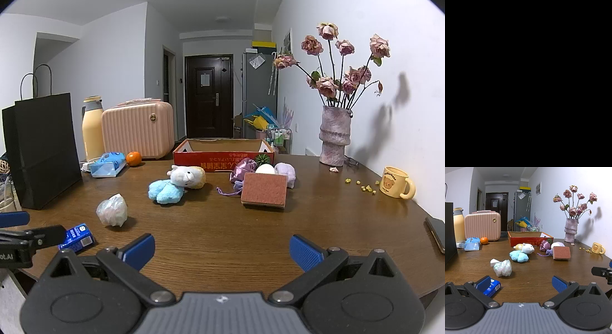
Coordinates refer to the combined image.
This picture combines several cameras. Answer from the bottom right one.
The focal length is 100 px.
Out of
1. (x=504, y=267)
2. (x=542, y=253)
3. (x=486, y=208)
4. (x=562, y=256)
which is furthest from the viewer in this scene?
(x=486, y=208)

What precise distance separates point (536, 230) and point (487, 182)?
12.613 ft

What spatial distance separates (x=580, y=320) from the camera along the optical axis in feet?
0.125

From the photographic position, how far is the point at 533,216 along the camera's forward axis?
2.862 metres

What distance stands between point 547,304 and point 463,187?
337.8 cm

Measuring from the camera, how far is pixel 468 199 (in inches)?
85.53

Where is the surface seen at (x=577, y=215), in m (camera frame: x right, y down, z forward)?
(0.483, -0.339, 0.815)

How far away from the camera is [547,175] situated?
1672mm

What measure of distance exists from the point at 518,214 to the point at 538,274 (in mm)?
3137

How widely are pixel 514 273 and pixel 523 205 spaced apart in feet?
10.520

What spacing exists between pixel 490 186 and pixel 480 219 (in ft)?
15.487

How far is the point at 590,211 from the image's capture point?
0.737 metres

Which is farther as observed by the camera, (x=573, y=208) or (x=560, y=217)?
(x=560, y=217)

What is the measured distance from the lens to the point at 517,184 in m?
4.102

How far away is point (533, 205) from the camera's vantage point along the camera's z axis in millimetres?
2886

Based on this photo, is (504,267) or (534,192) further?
(534,192)

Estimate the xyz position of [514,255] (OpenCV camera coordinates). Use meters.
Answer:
(-0.069, 0.023, 0.465)

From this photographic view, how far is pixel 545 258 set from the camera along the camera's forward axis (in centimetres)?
53.3

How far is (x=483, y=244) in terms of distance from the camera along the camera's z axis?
672mm

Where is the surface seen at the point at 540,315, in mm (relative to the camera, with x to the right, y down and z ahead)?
(8, 39, 48)

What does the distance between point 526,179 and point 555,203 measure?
108.58 inches

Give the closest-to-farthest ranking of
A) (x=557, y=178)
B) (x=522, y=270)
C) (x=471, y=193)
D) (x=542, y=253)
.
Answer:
1. (x=522, y=270)
2. (x=542, y=253)
3. (x=557, y=178)
4. (x=471, y=193)

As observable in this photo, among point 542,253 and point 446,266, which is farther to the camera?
point 542,253
